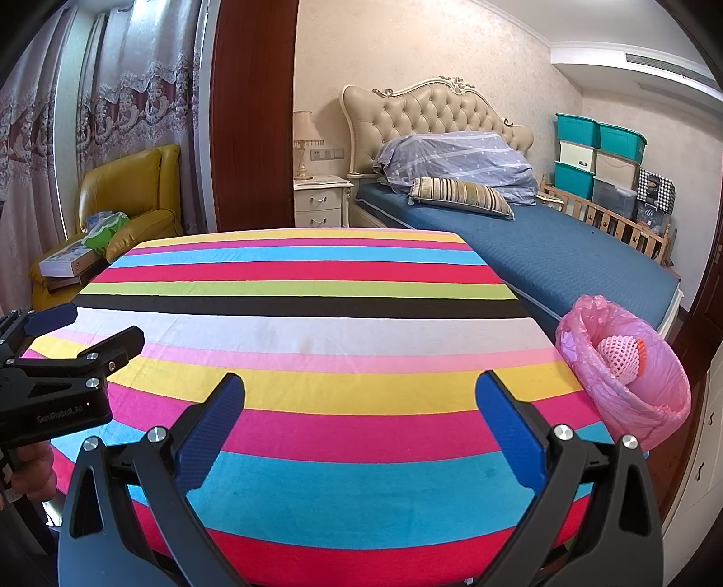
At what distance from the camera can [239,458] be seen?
0.160 metres

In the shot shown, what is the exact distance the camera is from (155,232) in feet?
3.450

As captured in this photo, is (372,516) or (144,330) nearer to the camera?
(372,516)

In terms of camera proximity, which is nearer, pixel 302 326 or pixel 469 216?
pixel 302 326

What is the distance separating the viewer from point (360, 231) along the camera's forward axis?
1.844 feet

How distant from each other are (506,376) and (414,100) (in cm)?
221.8

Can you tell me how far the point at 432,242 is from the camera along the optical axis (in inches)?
20.69

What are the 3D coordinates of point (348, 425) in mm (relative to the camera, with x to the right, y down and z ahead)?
(-9, 97, 193)

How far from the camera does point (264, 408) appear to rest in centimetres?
20.1

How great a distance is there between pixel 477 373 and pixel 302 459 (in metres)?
0.172

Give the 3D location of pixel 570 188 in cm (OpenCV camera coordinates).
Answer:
(243.1, -124.9, 235.7)

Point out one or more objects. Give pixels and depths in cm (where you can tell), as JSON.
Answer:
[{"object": "pink bag", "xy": [633, 393]}, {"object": "white nightstand", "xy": [321, 203], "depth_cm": 170.6}, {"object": "blue cover", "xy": [565, 253], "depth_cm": 90.9}]

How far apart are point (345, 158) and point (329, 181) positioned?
39.1cm

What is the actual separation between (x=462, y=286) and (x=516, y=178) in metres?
1.840

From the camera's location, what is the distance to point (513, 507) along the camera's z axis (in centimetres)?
12.5

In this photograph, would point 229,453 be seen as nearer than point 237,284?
Yes

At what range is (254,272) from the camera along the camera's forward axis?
0.401 metres

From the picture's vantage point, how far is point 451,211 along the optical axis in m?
1.257
